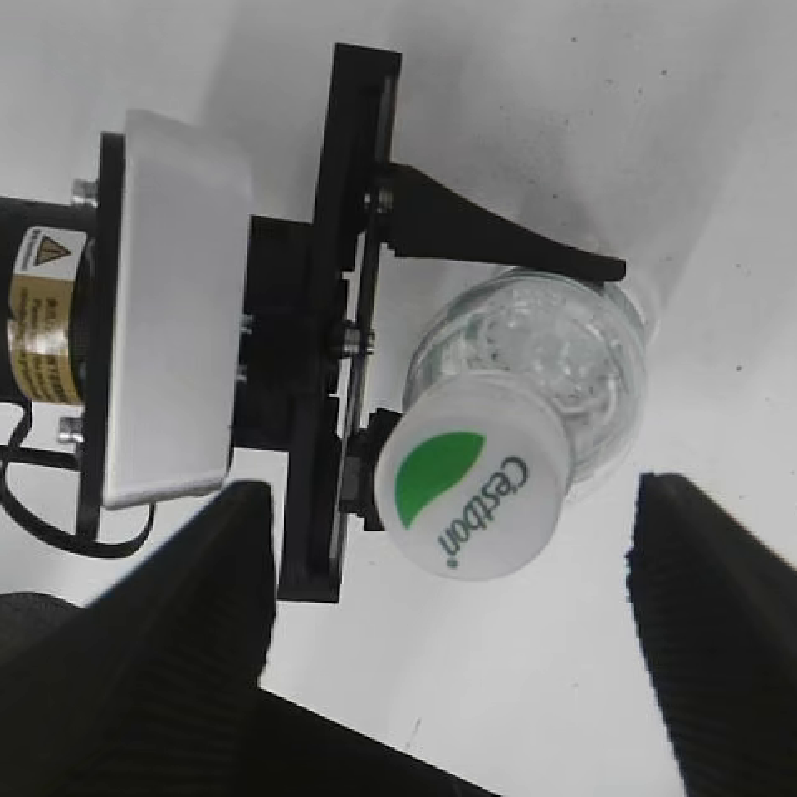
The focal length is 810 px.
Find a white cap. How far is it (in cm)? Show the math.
Pixel: (472, 474)
Edge pixels: (442, 573), (505, 374)
Span in the image = √((505 − 442)² + (573 − 374)²) = 209 px
Actual span ≈ 3.5 cm
Distance from the camera = focal length × actual span ÷ span in the image = 810 × 3.5 ÷ 209 = 13.6 cm
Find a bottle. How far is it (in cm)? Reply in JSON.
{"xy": [523, 389], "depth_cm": 14.0}
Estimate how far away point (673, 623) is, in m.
0.10
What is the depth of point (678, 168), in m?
0.28
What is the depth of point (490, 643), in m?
0.34
